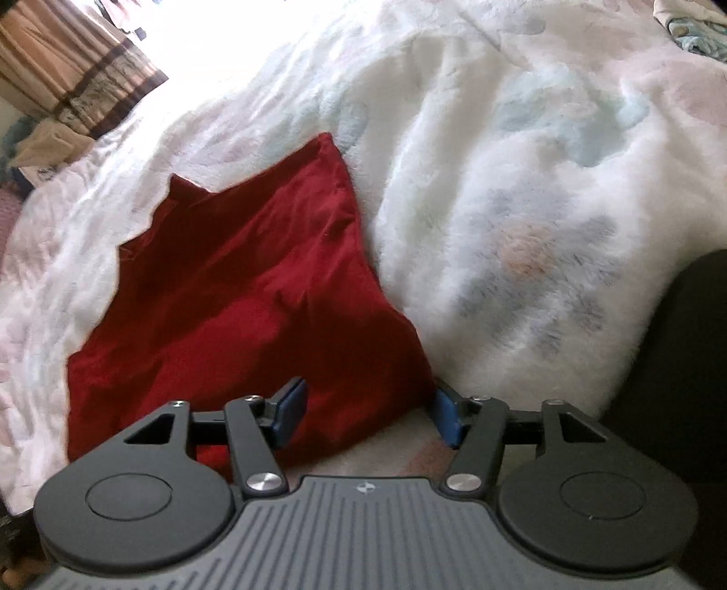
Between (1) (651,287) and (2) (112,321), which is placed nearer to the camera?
(1) (651,287)

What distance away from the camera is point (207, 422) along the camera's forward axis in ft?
0.270

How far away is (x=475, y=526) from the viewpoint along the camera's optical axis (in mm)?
45

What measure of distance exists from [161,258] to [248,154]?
14.9 centimetres

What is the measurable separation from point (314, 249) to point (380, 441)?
0.113 m

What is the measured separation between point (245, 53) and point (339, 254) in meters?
0.793

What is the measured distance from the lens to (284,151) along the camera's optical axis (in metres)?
0.309

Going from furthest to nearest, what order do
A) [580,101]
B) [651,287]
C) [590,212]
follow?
[580,101], [590,212], [651,287]

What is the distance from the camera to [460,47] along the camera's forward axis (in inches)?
10.48

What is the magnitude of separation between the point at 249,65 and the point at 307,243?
58.8 cm

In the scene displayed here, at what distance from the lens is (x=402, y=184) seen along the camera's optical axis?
20.4cm

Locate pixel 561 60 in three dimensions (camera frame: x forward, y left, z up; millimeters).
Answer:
(205, -178, 217)

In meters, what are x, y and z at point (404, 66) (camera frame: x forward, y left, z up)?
(0.279, -0.042, 0.237)

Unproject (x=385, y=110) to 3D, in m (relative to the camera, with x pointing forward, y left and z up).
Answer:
(0.259, -0.020, 0.166)

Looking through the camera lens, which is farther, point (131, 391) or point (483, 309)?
point (131, 391)

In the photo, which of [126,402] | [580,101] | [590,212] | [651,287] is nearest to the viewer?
[651,287]

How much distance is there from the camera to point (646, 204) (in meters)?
0.107

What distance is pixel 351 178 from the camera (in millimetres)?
235

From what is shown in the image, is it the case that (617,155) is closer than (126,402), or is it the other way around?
(617,155)

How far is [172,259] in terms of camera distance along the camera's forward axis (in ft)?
0.916

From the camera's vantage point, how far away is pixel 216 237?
10.68 inches

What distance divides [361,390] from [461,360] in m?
0.046

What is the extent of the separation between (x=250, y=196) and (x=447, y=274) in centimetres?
20.0
